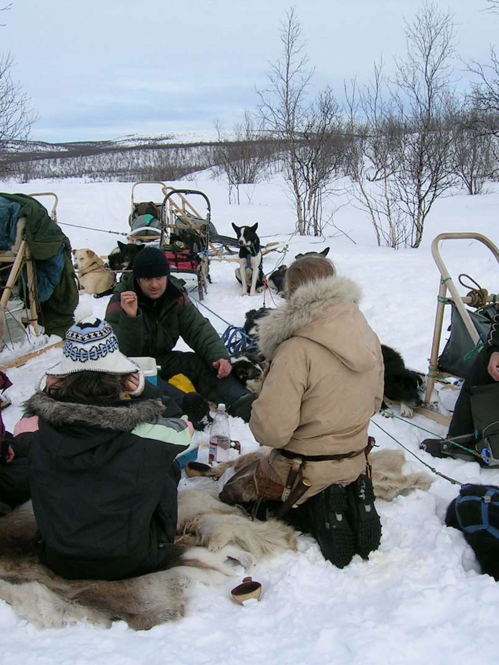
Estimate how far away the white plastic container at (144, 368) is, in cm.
304.3
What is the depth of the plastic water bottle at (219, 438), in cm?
325.8
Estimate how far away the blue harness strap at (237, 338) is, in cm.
511.3
